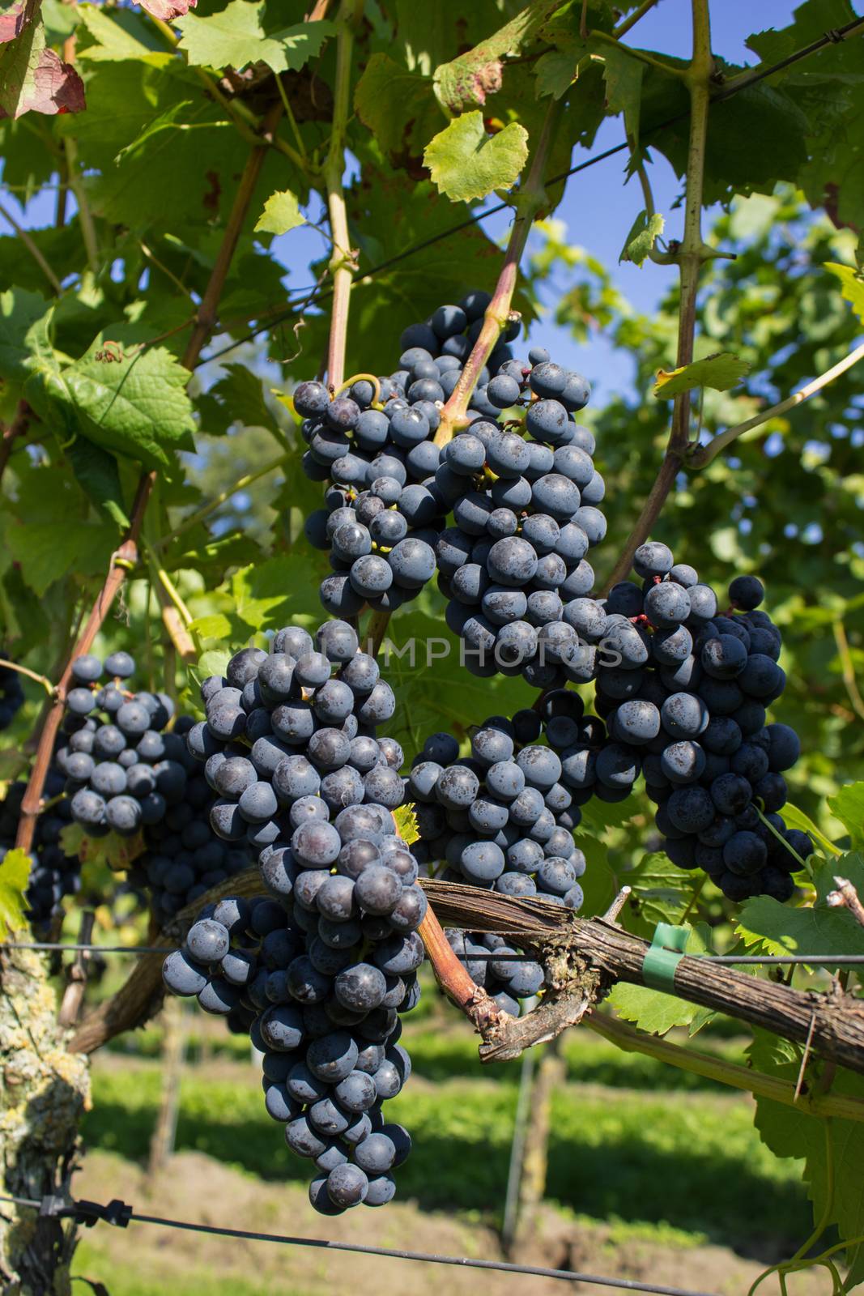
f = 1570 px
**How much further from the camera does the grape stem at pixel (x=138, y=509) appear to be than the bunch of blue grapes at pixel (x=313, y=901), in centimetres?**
About 22.1 centimeters.

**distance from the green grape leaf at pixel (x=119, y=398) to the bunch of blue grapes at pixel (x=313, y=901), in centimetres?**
Around 26.7 centimeters.

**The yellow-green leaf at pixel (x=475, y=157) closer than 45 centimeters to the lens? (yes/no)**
No.

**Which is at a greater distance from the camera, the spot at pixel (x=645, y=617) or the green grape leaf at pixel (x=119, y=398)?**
The green grape leaf at pixel (x=119, y=398) is the more distant one.

